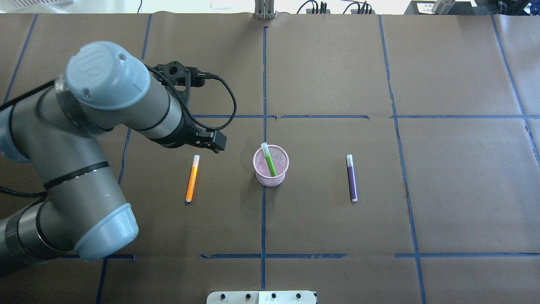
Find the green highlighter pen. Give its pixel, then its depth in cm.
(264, 147), 75.1 cm
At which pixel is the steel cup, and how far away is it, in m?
(441, 7), 1.073 m
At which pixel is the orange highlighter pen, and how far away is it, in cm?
(195, 161), 84.1 cm
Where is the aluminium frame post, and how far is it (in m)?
(264, 9), 0.992 m
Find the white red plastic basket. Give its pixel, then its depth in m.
(6, 6), 1.141 m
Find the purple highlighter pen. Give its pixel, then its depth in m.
(352, 180), 0.818 m
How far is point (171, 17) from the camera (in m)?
1.024
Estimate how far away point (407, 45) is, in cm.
99.2
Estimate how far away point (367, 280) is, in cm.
73.7
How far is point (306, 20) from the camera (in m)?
1.029
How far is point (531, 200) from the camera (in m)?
0.816
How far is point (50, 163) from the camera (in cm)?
34.0
